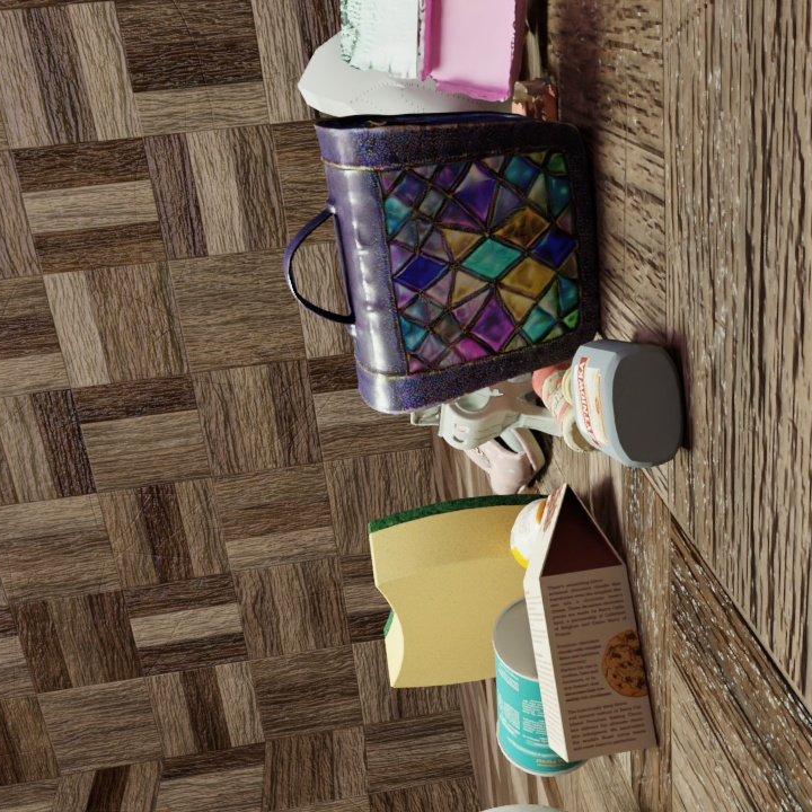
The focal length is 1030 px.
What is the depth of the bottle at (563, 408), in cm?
81.4
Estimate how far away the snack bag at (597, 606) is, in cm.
83.6
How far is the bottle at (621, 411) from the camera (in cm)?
67.3
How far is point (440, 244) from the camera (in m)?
0.713
